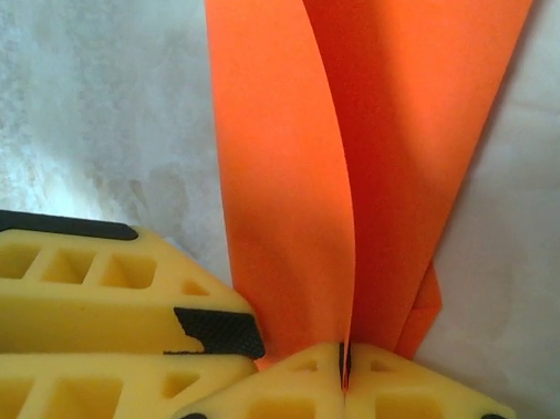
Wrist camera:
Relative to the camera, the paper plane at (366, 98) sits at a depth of 7 centimeters.
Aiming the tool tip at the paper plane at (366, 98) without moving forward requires 0 centimeters right and 6 centimeters up.
